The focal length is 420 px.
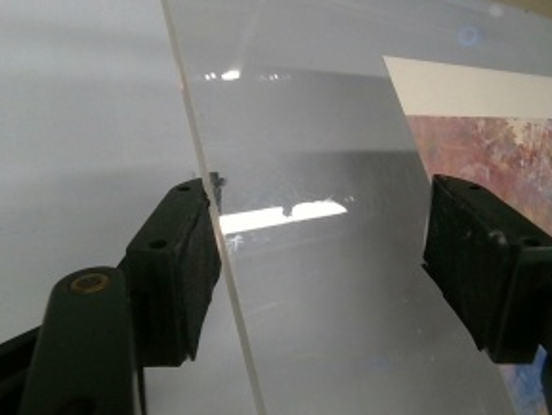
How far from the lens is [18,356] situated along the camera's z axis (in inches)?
2.59

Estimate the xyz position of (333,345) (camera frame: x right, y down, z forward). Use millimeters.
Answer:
(21, 50, 148)

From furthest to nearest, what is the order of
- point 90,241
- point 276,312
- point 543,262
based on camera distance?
point 276,312 > point 90,241 > point 543,262

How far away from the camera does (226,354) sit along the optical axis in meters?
0.129

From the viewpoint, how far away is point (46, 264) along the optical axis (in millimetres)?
111

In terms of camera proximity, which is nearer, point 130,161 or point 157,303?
point 157,303

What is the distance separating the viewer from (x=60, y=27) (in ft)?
0.427

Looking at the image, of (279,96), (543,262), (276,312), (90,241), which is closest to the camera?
(543,262)

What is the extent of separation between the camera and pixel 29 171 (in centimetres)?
11.5

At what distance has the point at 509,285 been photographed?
6.8 centimetres

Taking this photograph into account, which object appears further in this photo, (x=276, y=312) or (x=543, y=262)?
(x=276, y=312)

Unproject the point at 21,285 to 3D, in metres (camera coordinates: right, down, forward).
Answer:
(-0.064, 0.020, 0.107)

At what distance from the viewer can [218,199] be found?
140mm

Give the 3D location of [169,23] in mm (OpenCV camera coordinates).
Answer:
(-38, -66, 150)

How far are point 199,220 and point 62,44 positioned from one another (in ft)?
0.271

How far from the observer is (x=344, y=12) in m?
0.201

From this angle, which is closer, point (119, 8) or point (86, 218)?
point (86, 218)

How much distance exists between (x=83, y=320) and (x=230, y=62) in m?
0.120

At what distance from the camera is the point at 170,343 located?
76 mm

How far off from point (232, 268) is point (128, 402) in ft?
0.282

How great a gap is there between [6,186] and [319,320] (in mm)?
105

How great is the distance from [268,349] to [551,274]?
9.2 centimetres

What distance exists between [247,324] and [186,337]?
0.196 ft
